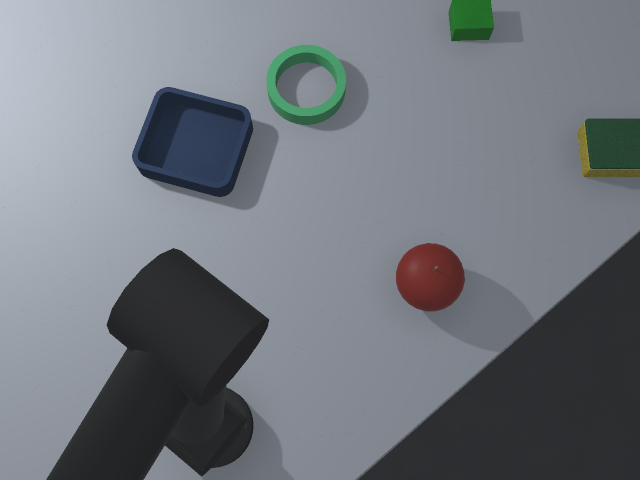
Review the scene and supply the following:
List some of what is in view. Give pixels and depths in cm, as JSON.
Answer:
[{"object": "tray", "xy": [193, 141], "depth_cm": 86.8}]

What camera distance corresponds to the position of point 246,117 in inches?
33.31

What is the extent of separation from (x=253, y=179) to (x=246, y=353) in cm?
44.7

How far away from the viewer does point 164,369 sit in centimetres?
40.1

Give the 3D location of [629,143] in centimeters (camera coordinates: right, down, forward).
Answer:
(36.5, -11.4, 83.5)

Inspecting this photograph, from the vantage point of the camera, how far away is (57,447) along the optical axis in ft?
2.526

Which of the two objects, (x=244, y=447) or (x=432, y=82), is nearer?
(x=244, y=447)

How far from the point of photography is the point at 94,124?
0.878 m

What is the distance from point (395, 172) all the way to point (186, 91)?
27.1 centimetres

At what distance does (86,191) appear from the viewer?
0.853 meters

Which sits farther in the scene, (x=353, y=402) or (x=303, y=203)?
(x=303, y=203)

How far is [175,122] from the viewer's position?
0.876 m

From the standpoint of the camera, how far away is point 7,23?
0.919 meters

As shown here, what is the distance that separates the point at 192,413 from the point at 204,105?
455 mm

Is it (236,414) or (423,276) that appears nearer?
(236,414)

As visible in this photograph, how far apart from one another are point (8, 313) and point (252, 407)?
11.85 inches

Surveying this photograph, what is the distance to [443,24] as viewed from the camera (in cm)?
91.8

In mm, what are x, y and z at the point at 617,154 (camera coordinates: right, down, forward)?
(349, -100, 831)
